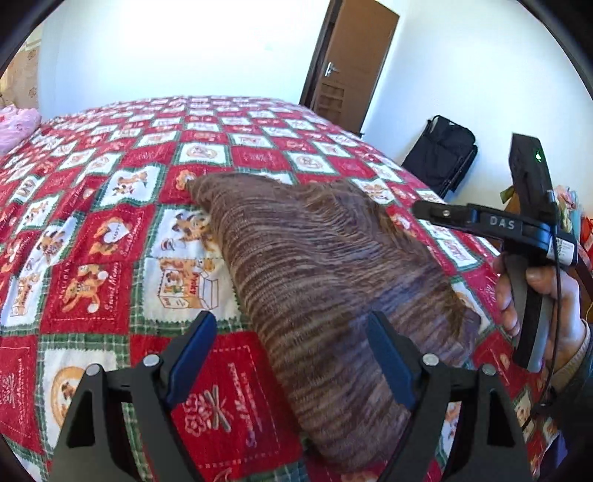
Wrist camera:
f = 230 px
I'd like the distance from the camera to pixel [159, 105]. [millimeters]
Roughly 650 mm.
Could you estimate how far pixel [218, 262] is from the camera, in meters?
Roughly 0.180 m.
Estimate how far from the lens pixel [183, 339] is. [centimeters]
Roughly 7.9 cm.
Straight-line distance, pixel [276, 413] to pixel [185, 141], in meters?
Roughly 0.426 m.
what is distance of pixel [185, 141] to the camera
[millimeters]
Roughly 351 mm.
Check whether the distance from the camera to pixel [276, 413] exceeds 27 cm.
No.
